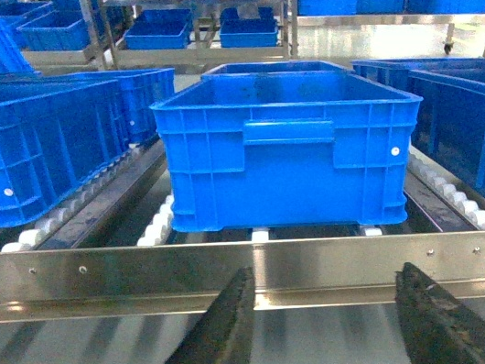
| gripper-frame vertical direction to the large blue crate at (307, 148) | down |
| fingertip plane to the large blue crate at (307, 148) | 0.330 m |
